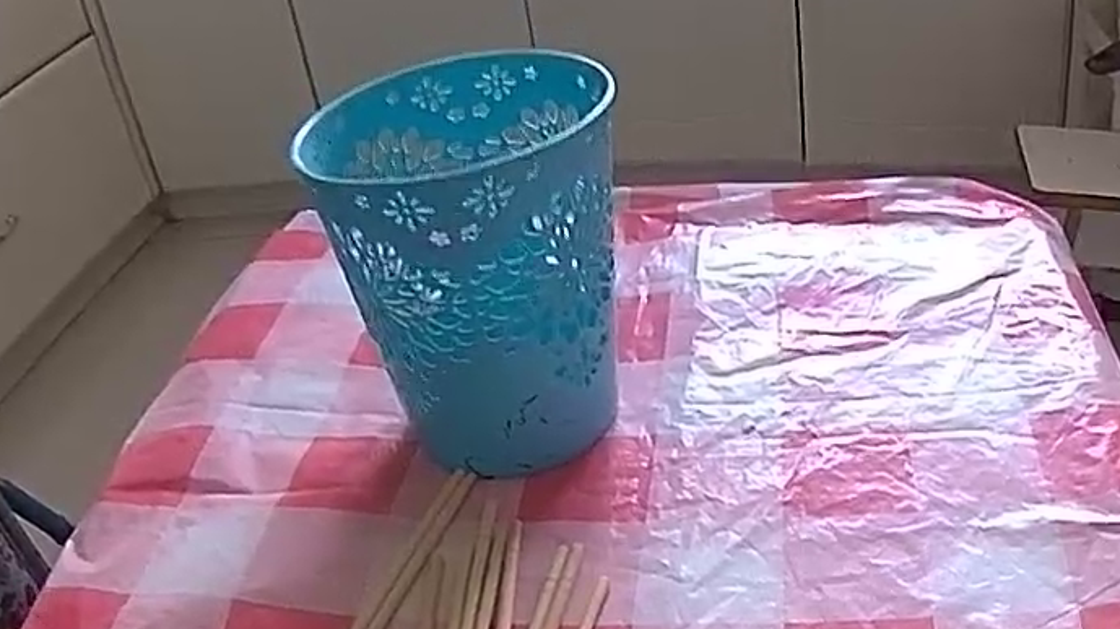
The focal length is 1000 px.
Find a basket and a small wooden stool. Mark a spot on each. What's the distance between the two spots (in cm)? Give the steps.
Basket: pixel (462, 177), depth ~ 34.4 cm
Small wooden stool: pixel (1076, 169), depth ~ 94.5 cm
Gap in the image plane ~ 56.2 cm
Depth gap = 94.5 - 34.4 = 60.1 cm
Distance = sqrt(gap in the image plane**2 + depth gap**2) = sqrt(56.2**2 + 60.1**2) = 82.3 cm
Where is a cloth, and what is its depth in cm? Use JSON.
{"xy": [876, 499], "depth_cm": 41.0}
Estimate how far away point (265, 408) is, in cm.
50.4
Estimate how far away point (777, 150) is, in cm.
138.7
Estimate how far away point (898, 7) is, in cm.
120.1
